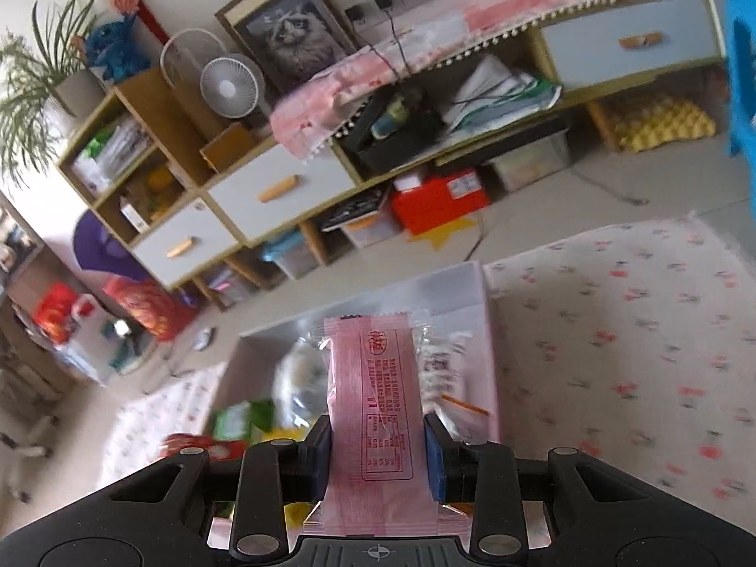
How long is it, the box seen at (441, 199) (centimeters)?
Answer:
Approx. 22.5 cm.
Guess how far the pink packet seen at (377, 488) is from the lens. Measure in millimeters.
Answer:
Approx. 114 mm.
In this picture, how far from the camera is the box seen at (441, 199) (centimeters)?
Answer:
Approx. 97.3 cm.
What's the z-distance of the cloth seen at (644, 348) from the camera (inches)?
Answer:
Approx. 9.1 in.
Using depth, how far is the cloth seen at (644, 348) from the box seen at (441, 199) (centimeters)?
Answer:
Approx. 81.2 cm.
